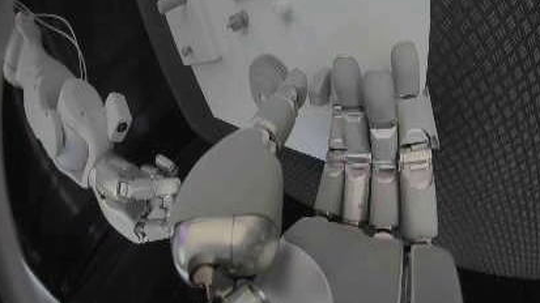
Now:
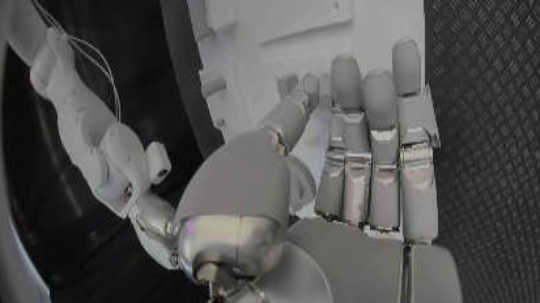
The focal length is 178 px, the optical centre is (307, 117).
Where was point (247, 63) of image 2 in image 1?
out of view
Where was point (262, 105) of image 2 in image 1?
[224, 2]
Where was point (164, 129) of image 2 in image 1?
[146, 103]
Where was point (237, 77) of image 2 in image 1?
out of view
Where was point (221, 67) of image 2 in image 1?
out of view
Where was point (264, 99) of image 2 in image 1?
out of view
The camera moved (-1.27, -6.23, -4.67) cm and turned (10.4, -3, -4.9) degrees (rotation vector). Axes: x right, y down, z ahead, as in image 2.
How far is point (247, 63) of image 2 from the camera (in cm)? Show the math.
Match in image 1: out of view, so can't triangulate
Estimated depth ≈ 22.4 cm
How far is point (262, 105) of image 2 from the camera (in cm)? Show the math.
Match in image 1: (224, 2)
Lens distortion: too large to triangulate
Estimated depth ≈ 23.3 cm
